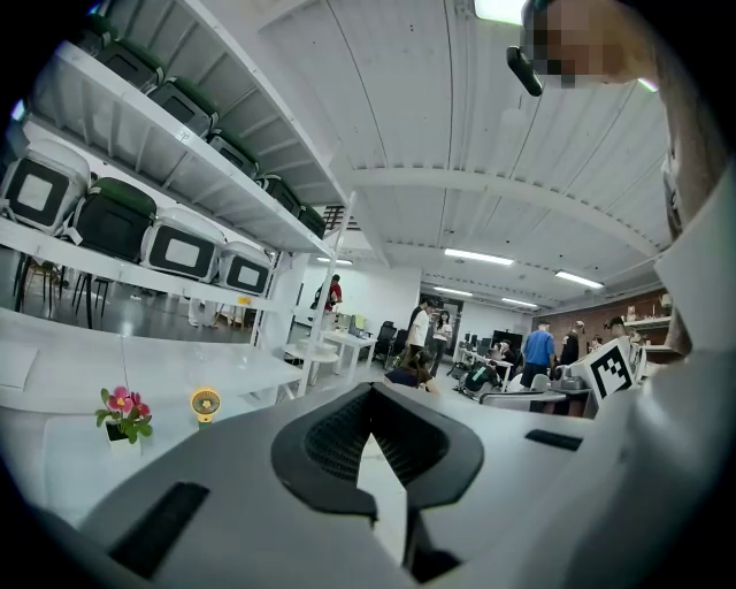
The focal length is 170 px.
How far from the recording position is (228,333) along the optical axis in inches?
95.24

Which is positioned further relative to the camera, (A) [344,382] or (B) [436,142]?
(A) [344,382]

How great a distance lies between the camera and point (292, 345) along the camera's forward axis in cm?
145.0

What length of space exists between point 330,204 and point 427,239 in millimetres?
2671

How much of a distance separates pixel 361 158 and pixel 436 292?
4.301 meters

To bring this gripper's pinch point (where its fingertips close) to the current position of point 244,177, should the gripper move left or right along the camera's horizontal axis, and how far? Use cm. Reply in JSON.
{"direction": "left", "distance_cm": 46.7}

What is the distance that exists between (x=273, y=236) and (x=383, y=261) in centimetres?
359.2

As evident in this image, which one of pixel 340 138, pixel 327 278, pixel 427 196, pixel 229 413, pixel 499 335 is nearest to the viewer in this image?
pixel 229 413

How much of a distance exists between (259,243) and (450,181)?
6.797ft

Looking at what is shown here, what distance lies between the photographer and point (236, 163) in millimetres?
533

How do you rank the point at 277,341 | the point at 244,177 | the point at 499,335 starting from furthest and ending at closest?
the point at 499,335 → the point at 277,341 → the point at 244,177

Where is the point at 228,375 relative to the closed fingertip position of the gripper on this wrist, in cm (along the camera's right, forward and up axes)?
(-70.0, 56.0, -34.3)

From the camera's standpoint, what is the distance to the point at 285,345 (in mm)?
1390

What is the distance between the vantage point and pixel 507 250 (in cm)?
280.5

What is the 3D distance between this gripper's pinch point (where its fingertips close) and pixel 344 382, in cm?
281.1

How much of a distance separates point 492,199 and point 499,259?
3.497 ft

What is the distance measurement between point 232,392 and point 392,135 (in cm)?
245.4

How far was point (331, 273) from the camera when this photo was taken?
3.956 feet

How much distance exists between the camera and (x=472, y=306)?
16.264 ft

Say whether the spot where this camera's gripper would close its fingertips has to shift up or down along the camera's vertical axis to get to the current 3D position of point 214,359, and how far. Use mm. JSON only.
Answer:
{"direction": "down", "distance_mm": 308}

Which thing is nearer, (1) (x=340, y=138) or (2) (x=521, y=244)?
(1) (x=340, y=138)

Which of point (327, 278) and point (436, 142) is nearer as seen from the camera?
point (327, 278)

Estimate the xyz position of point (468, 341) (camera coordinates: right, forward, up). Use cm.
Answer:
(308.4, 483.8, -141.8)

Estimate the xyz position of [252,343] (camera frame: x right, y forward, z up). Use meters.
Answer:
(-0.992, 1.288, -0.410)

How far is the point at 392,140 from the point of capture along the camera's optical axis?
1.519 m

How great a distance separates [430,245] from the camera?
11.912ft

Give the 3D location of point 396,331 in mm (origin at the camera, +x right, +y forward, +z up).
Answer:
(704, 4375, -945)
